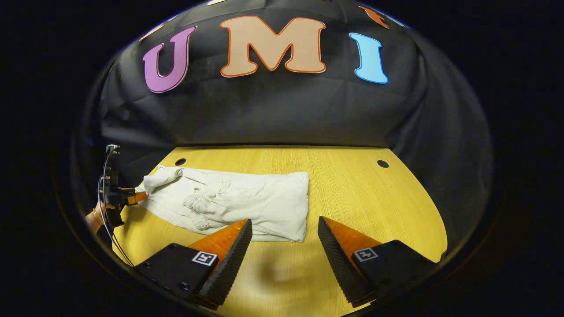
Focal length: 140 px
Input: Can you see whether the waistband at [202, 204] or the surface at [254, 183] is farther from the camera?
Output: I think the surface at [254, 183].
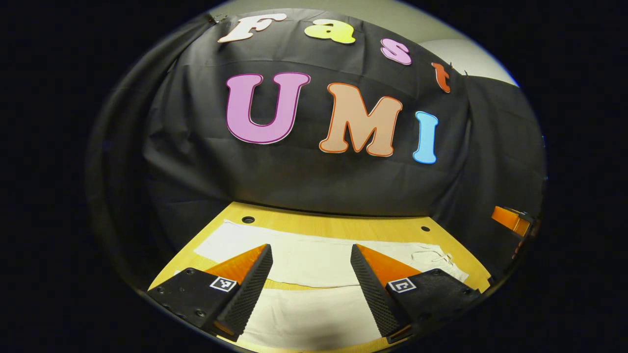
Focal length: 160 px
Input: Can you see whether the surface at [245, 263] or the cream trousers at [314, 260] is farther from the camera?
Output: I think the cream trousers at [314, 260].
